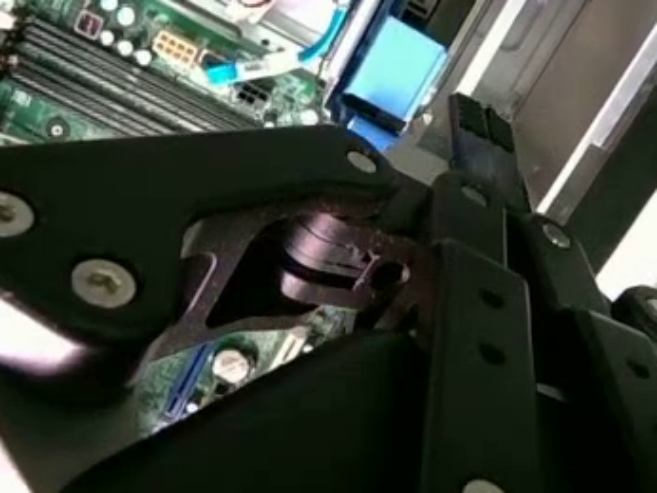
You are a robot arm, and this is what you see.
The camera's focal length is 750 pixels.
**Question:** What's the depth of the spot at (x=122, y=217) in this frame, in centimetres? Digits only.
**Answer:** 8.4

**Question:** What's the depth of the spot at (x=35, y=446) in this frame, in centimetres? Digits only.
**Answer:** 7.0

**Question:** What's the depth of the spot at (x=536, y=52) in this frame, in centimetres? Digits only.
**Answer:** 36.9

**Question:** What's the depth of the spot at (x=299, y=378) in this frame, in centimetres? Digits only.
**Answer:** 8.1

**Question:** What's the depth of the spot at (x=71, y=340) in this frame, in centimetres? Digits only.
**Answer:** 7.0

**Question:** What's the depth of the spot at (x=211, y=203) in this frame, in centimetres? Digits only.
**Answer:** 9.2

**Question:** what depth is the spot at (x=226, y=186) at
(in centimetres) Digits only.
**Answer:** 9.6

